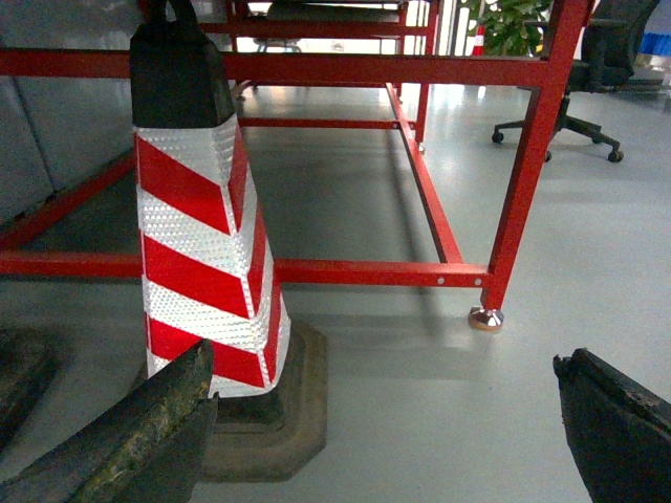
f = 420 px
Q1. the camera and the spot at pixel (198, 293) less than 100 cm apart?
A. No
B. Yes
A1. B. Yes

